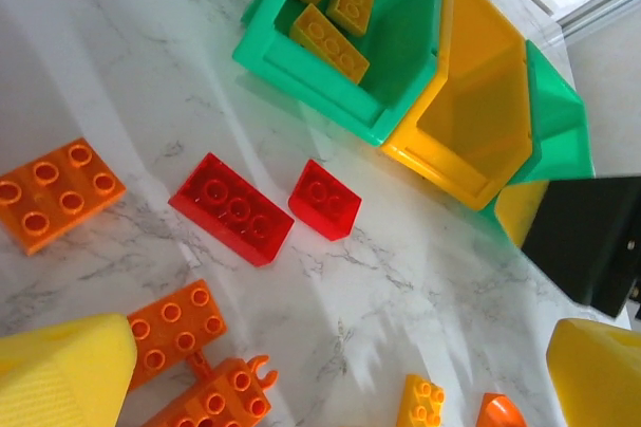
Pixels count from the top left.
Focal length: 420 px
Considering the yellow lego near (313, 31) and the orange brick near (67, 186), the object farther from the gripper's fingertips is the yellow lego.
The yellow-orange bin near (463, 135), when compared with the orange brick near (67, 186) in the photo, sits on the right.
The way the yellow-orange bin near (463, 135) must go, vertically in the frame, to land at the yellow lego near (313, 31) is up.
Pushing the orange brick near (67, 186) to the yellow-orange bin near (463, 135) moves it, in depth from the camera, farther
